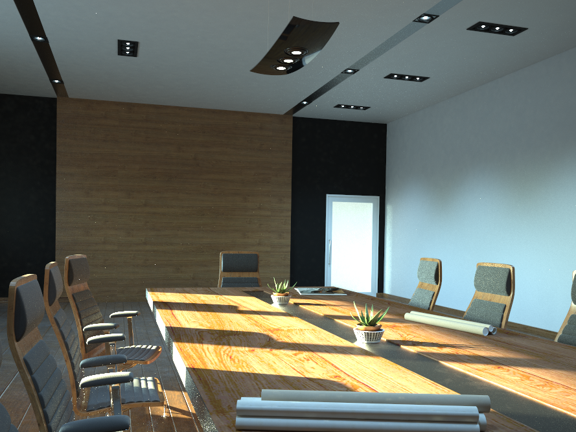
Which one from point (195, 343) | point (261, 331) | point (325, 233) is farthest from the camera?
point (325, 233)

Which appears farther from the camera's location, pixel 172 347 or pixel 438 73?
pixel 438 73

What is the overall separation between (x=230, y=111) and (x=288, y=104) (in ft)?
4.11

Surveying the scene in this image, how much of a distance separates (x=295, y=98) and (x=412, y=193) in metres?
2.96

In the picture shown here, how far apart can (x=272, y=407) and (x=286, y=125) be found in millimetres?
10475

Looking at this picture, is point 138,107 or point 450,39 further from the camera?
point 138,107

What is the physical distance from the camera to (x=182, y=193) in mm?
11011

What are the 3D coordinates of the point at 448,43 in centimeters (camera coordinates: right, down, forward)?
(200, -214, 728)

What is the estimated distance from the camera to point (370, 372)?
2.05 metres

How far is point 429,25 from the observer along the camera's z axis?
6685 mm

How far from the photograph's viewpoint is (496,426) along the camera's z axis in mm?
1469

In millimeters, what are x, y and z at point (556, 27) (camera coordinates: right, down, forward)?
(3057, -2144, 6679)

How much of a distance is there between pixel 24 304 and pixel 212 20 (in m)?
5.36

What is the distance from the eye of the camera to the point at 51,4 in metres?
6.25

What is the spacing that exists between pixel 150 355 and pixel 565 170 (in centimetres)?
585

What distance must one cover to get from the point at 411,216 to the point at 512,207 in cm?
298

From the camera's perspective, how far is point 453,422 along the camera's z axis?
4.59 ft

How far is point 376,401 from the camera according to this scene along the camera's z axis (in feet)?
4.76

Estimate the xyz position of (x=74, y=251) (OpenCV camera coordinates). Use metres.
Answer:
(-3.89, 0.65, 10.42)

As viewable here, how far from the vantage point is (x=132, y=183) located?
35.3ft

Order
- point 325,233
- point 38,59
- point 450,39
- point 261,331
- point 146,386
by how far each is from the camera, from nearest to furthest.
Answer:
point 261,331
point 146,386
point 450,39
point 38,59
point 325,233

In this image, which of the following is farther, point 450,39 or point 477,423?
point 450,39

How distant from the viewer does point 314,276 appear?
11818mm
